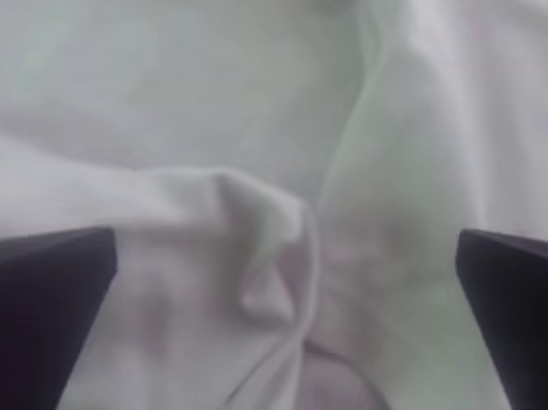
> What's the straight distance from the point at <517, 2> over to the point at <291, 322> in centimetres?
I get 17.6 centimetres.
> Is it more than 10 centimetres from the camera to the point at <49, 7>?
Yes
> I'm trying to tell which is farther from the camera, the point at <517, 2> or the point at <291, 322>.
Probably the point at <517, 2>.
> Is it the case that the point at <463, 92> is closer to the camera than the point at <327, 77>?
Yes
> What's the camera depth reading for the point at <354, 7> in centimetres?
Estimated at 26.9 centimetres.
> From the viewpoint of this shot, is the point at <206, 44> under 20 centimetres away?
No
